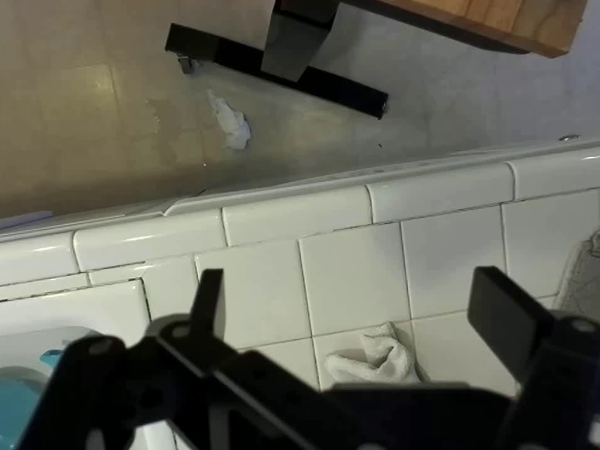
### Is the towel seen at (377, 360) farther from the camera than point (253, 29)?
No

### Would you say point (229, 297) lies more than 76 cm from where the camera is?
No

